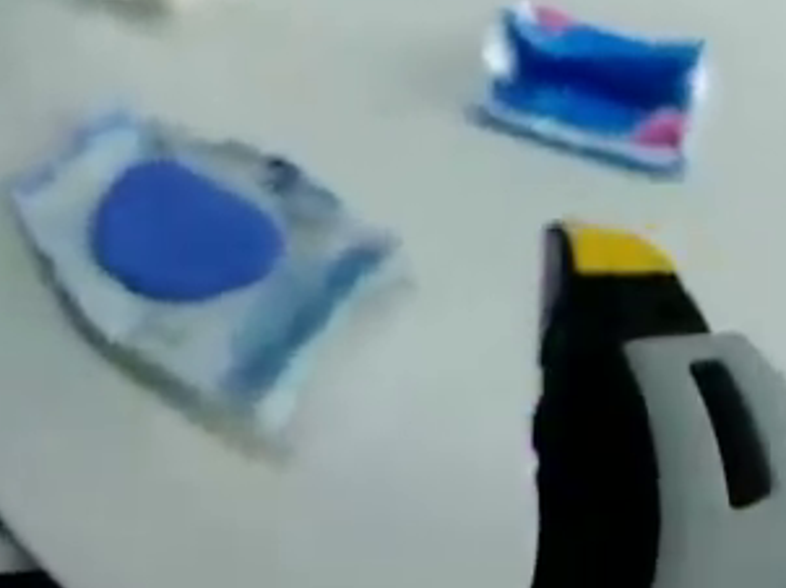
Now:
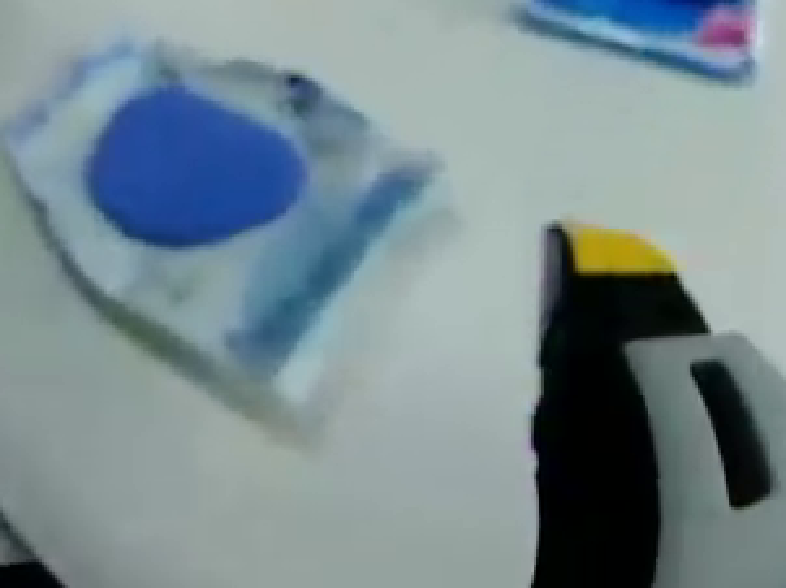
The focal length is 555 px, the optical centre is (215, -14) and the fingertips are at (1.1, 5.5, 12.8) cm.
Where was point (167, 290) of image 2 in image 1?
[163, 337]
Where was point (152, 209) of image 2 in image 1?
[149, 268]
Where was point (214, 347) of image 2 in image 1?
[202, 384]
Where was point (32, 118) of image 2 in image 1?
[39, 176]
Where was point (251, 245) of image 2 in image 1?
[235, 303]
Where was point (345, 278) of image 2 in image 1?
[315, 331]
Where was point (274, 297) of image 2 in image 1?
[256, 345]
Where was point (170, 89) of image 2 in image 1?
[164, 162]
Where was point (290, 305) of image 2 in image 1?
[269, 351]
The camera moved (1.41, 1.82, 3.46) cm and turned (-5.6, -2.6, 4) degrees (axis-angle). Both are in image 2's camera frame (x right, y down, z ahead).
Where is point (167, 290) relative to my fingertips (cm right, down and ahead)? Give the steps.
In image 1: (163, 337)
Lens distortion: large, but it has little effect on this depth
With the camera's turn undone = (163, 337) rotated by (5.6, 2.6, -4) degrees = (212, 266)
Shift in x = 212 - 167 = 45 px
Pixels from centre = 212 - 215 = -3 px
Depth = (focal length × move right - pixels from centre × move ahead) / shift = (555 × 1.41 - (-3) × 3.46) / 45 = (782.55 - (-10.38)) / 45 = 792.93 / 45 = 17.6 cm
Right of the camera ≈ -1.7 cm
Down from the camera ≈ 10.9 cm
Offset = (right, down, depth) - fingertips = (-1.7, 10.9, 17.6) - (1.1, 5.5, 12.8) = (-2.8, 5.4, 4.8) cm
Between the fingers? no
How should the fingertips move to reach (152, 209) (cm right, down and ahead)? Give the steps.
In image 1: (149, 268)
Lens distortion: large, but it has little effect on this depth
With the camera's turn undone = (149, 268) rotated by (5.6, 2.6, -4) degrees = (194, 205)
Shift in x = 194 - 152 = 42 px
Pixels from centre = 194 - 215 = -21 px
Depth = (focal length × move right - pixels from centre × move ahead) / shift = (555 × 1.41 - (-21) × 3.46) / 42 = (782.55 - (-72.66)) / 42 = 855.21 / 42 = 20.4 cm
Right of the camera ≈ -2.5 cm
Down from the camera ≈ 8.8 cm
Offset = (right, down, depth) - fingertips = (-2.5, 8.8, 20.4) - (1.1, 5.5, 12.8) = (-3.6, 3.3, 7.6) cm
Between the fingers? no
